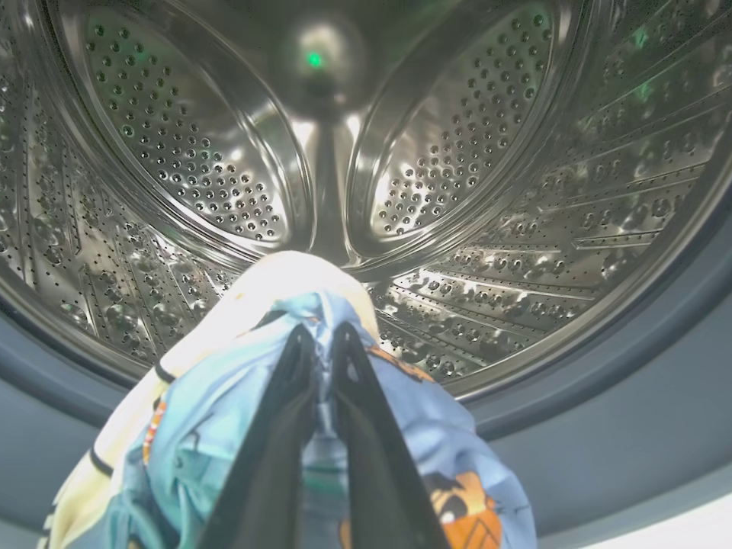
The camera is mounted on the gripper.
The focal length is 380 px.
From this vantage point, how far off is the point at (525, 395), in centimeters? 19.9cm
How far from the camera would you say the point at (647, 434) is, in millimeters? 152mm
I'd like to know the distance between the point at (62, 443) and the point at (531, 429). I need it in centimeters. 21.1cm
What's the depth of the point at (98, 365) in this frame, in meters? 0.181m
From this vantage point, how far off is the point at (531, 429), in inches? 7.4in
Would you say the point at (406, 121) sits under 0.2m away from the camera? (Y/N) N
